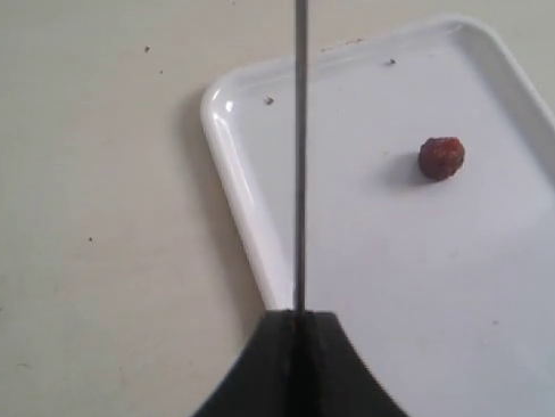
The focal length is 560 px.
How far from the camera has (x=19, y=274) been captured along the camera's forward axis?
0.284m

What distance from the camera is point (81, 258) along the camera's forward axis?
28.8cm

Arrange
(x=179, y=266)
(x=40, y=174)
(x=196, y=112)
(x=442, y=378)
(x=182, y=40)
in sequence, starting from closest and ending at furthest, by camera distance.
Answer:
(x=442, y=378) → (x=179, y=266) → (x=40, y=174) → (x=196, y=112) → (x=182, y=40)

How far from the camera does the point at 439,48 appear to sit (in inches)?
14.01

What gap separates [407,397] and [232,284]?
0.326 ft

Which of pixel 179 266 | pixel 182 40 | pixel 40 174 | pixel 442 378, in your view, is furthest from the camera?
pixel 182 40

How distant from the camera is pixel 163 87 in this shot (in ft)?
1.109

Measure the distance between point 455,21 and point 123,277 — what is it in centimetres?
25.8

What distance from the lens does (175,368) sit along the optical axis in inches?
10.41

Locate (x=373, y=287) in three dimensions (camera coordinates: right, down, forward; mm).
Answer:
(49, 40, 283)

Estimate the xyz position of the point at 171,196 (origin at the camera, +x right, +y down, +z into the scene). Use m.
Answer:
(-0.057, -0.006, 0.305)

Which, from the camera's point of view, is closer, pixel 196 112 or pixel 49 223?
pixel 49 223

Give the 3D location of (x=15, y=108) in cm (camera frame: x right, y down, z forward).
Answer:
(-15.0, -5.7, 32.8)

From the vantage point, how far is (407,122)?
330 millimetres

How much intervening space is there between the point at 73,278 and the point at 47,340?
0.102 ft

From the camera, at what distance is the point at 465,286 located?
0.285 metres

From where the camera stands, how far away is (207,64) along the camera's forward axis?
34.6 cm

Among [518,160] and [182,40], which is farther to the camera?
[182,40]

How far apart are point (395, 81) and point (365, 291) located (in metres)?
0.137

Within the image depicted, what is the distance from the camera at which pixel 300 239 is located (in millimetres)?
293

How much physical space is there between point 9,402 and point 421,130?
25.3 cm

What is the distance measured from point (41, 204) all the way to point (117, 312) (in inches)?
2.94

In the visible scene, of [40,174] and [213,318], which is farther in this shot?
[40,174]
